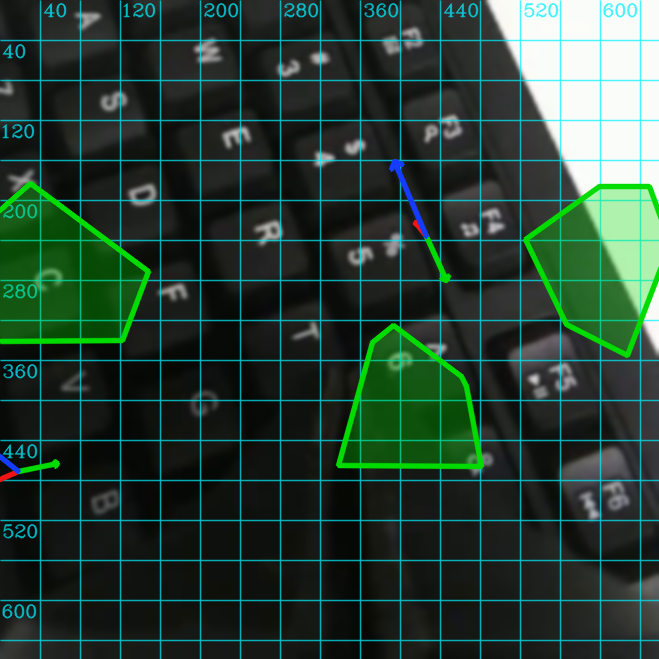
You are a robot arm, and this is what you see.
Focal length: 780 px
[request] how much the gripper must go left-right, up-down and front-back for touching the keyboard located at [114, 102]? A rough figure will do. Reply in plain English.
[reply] 4 centimetres left, 5 centimetres up and 4 centimetres forward in the gripper frame.
